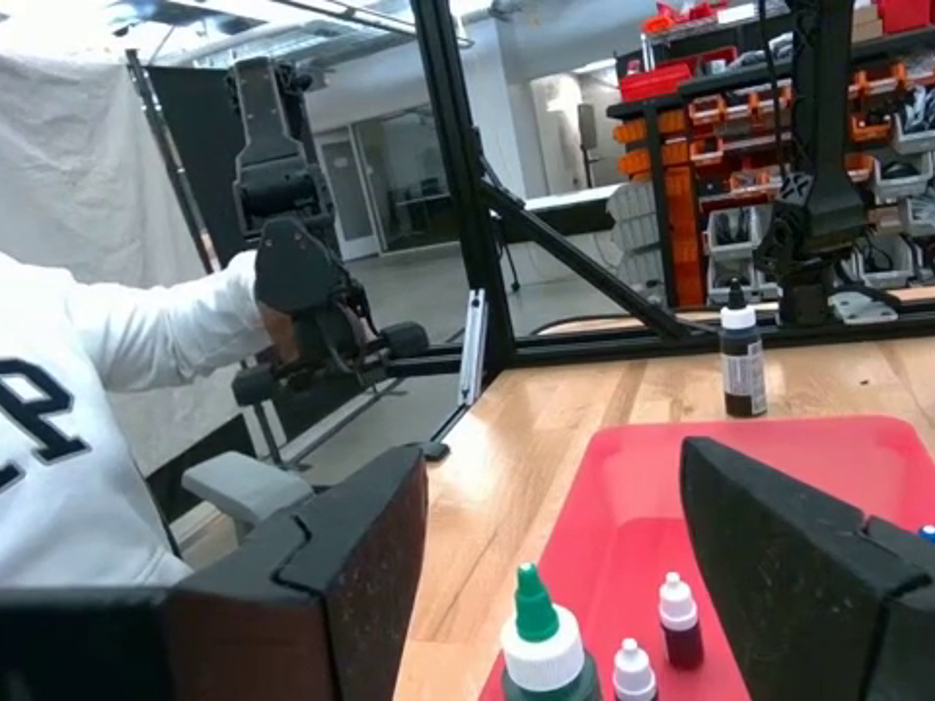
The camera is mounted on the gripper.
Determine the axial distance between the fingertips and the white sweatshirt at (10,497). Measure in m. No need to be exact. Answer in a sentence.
Measured along the approach axis, the fingertips are short of the white sweatshirt at (10,497) by 0.25 m.

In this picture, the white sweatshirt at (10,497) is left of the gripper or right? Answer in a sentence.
Relative to the gripper, the white sweatshirt at (10,497) is on the left.

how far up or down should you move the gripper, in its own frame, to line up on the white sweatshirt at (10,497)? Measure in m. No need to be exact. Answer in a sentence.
The up/down move of the end effector in its own frame that lines it up with the white sweatshirt at (10,497) is 0.17 m down.

